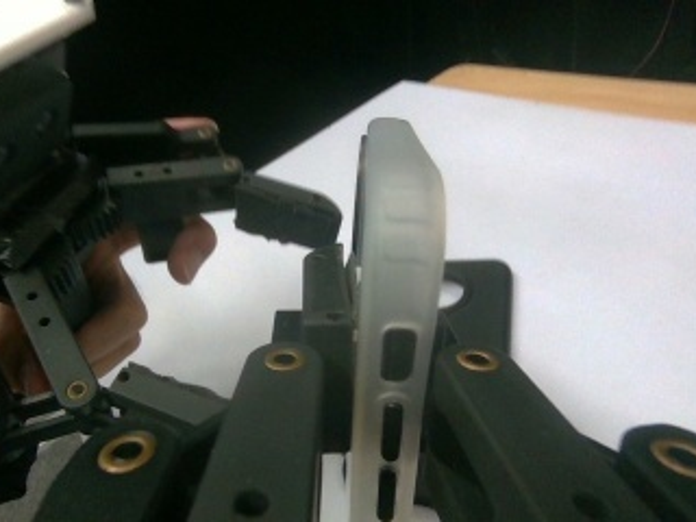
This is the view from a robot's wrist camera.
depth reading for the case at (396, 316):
71 millimetres
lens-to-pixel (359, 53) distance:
1313 millimetres
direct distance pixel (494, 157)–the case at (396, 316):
395 millimetres
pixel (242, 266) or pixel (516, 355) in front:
Pixel (516, 355)
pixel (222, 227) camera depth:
476 millimetres
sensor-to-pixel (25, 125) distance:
130 millimetres
